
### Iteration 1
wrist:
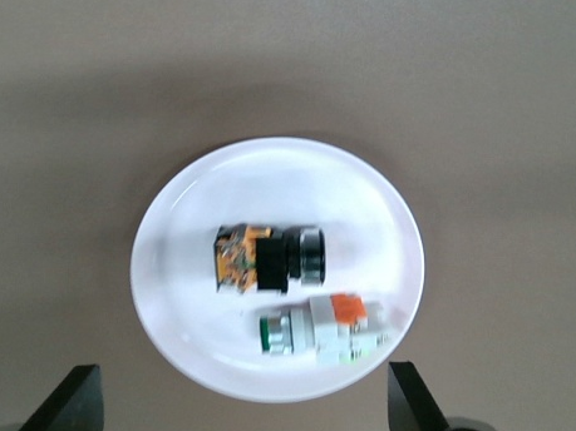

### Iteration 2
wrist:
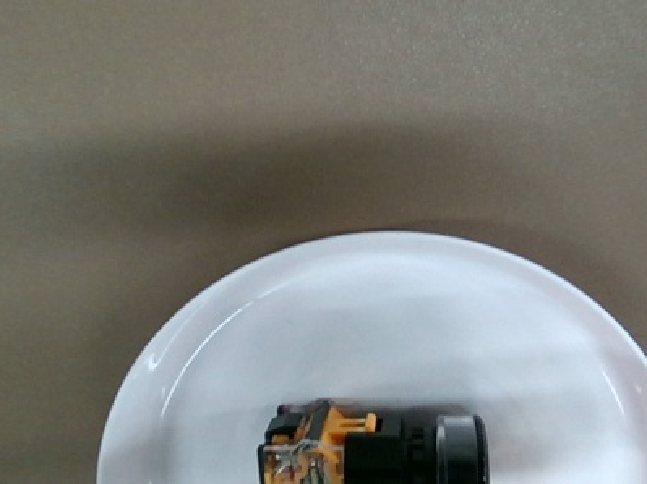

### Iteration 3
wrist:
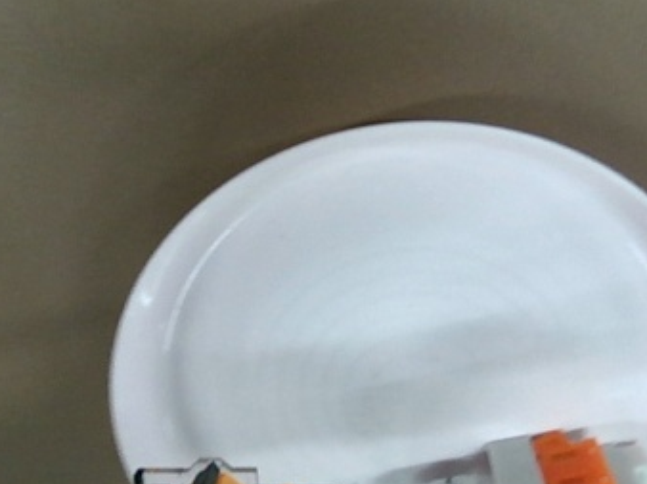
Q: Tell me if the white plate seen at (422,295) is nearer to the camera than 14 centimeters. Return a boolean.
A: False
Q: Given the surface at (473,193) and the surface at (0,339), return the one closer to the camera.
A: The surface at (473,193).
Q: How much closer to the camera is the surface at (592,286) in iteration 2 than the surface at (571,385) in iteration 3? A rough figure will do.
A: 4 centimeters.
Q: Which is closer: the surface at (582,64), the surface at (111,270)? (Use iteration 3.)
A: The surface at (582,64).
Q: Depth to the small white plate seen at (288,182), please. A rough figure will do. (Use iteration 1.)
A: 30 centimeters.
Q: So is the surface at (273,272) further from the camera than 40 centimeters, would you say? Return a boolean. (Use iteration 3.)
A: False
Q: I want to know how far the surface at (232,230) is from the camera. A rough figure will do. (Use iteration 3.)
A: 21 centimeters.
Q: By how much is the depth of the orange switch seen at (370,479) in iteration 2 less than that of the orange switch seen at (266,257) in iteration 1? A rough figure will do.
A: 11 centimeters.
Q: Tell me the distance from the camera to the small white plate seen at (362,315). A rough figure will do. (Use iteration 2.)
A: 19 centimeters.
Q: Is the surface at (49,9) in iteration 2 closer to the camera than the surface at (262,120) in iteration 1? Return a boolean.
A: True
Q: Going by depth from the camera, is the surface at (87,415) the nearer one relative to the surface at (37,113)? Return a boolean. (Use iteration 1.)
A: True
